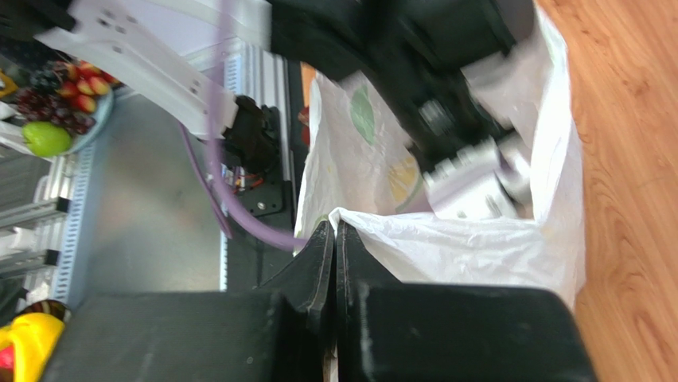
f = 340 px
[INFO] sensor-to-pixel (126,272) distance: 60.5cm
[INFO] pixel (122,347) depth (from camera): 3.1cm
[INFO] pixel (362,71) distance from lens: 23.0cm
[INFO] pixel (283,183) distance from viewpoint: 55.9cm
